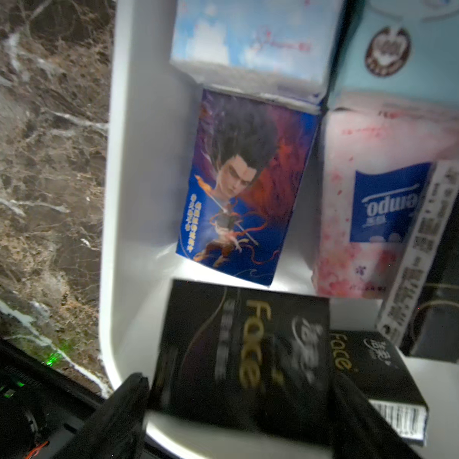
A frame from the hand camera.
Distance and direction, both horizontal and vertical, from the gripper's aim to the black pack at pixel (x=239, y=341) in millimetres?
right: 1, up: 24

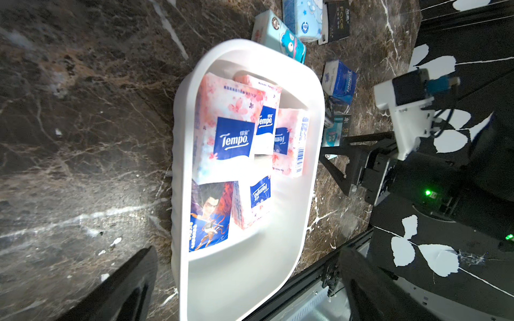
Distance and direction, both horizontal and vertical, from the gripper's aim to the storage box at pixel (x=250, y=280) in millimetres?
left: 2, down: 136

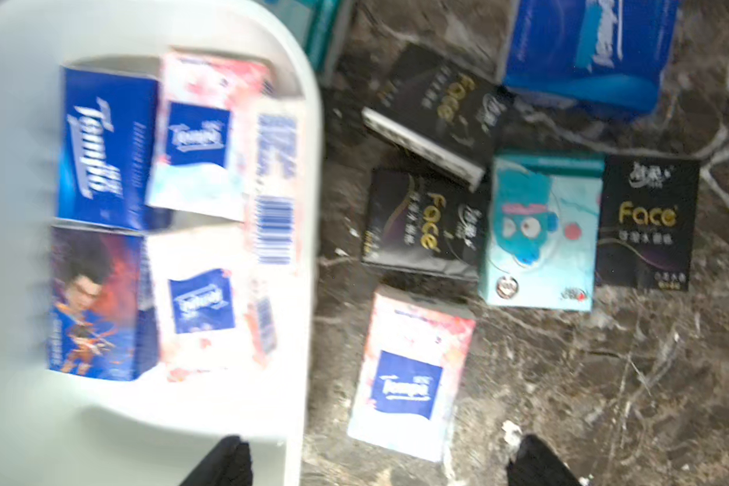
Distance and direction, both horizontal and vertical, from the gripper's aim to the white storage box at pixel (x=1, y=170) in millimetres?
left: 179, up: 26

